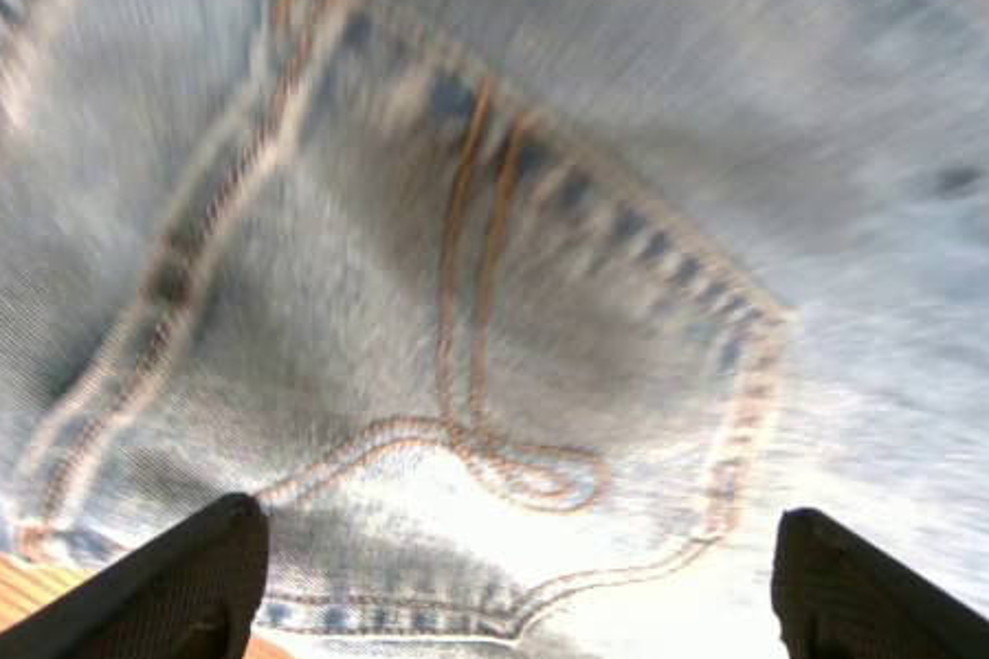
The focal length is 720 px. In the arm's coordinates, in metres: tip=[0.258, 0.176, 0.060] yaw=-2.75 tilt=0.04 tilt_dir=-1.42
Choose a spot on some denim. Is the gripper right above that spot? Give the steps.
Denim: pixel (550, 225)
Spot straight below the gripper: (518, 301)
Offset right in the image ≈ 0.007 m
Offset up in the image ≈ 0.019 m
Image right, in the arm's axes = (cos(yaw), sin(yaw)) = (cos(-2.75), sin(-2.75)) = (-0.924, -0.382)
Image up, in the arm's axes = (-sin(yaw), cos(yaw)) = (0.382, -0.924)
Move = offset right × image right + offset up × image up = 0.007 × (-0.924, -0.382) + 0.019 × (0.382, -0.924) = (0.001, -0.020) m
Goal = tip + move = (0.258, 0.176) + (0.001, -0.020) = (0.259, 0.156) m
Length of the move = √(0.001² + (-0.020)²) = 0.02002 m
Lined up (within 0.02 m)? 0.02002 ≥ 0.02, so no
